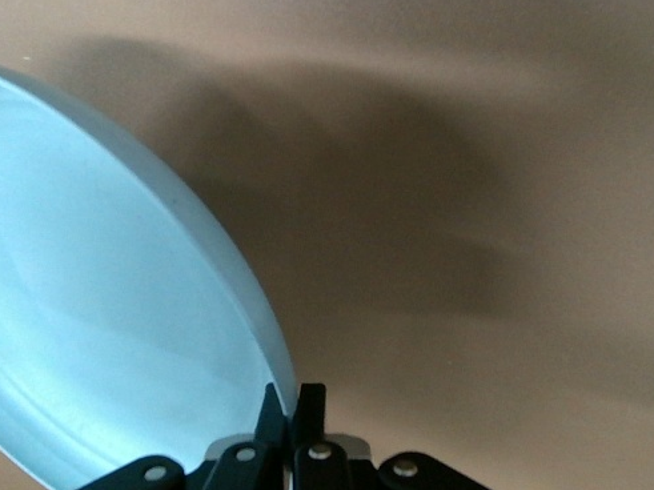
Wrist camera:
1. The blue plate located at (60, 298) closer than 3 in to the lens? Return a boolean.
False
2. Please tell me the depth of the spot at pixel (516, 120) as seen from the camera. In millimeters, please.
Around 157 mm
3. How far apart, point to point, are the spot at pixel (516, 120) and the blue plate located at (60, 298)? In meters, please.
Around 0.17 m
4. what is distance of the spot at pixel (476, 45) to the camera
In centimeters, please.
Around 15 cm
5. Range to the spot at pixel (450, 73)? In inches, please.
Around 6 in
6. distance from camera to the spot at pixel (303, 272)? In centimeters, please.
Around 23 cm
